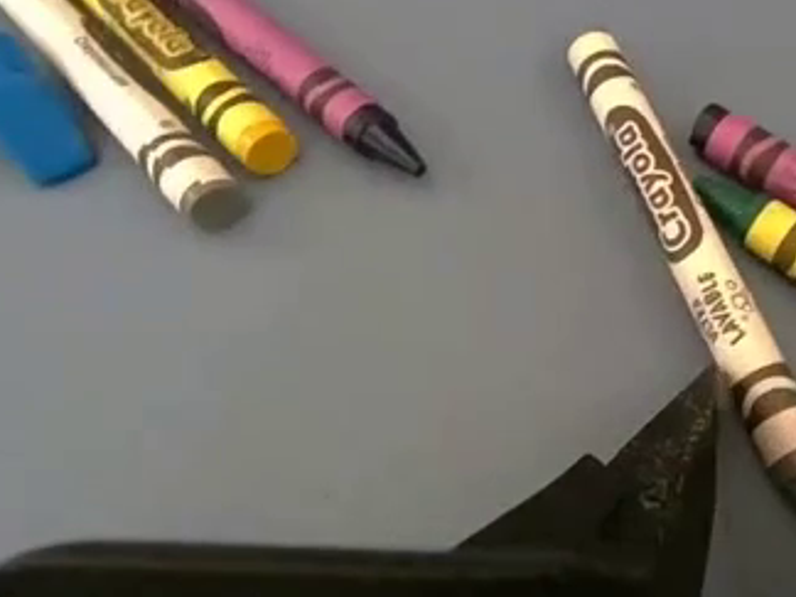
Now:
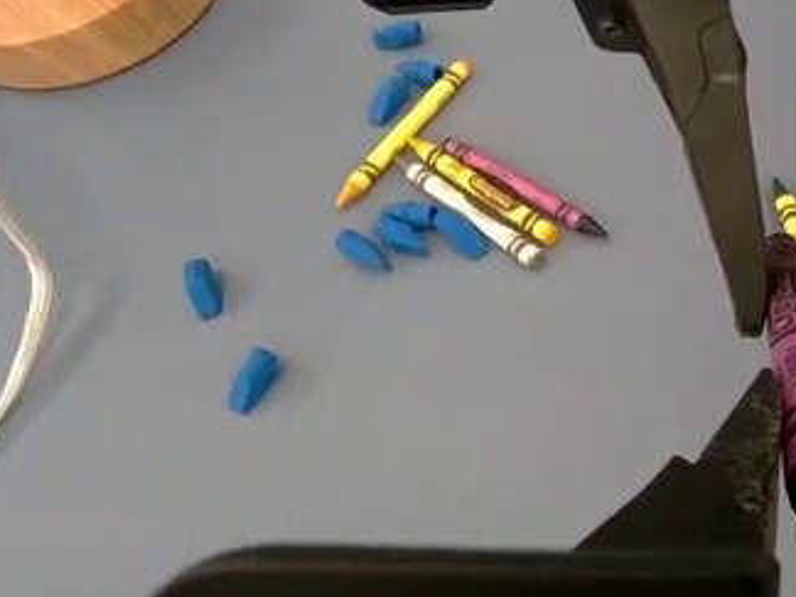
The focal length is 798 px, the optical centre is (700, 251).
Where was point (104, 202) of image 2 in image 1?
out of view
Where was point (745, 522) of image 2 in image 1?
on the gripper
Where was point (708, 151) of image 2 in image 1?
moved
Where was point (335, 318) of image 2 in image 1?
out of view
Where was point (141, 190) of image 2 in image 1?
out of view
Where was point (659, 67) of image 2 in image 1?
moved
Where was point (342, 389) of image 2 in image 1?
out of view
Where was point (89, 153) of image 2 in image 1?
out of view
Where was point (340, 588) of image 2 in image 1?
on the gripper
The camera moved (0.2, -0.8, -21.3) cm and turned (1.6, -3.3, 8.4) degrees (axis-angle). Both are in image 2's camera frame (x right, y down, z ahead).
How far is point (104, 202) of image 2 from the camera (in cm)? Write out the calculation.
Match in image 1: out of view, so can't triangulate
Depth: about 36.0 cm
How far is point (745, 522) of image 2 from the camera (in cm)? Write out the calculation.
Match in image 1: it moves with the camera, so can't triangulate
Depth: about 6.2 cm
